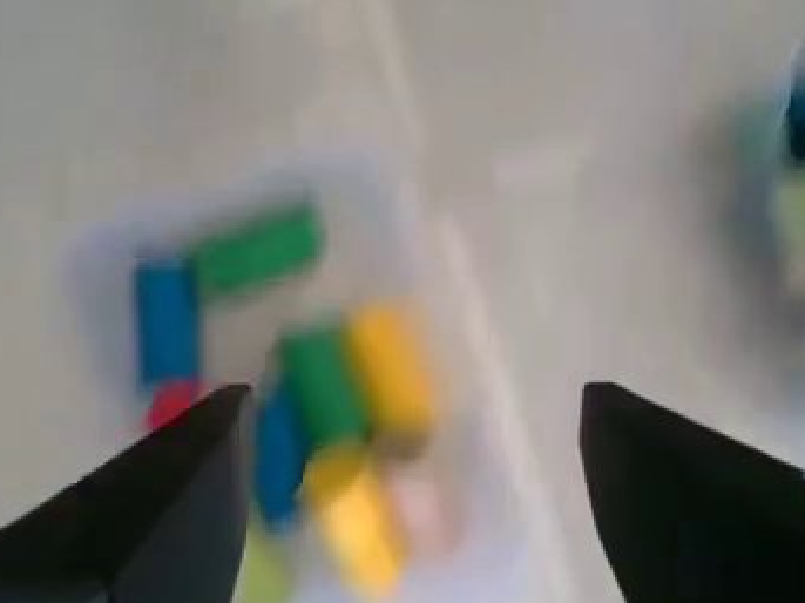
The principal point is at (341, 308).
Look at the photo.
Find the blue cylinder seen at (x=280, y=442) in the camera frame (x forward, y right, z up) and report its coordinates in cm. (34.1, -2.5, -6.1)
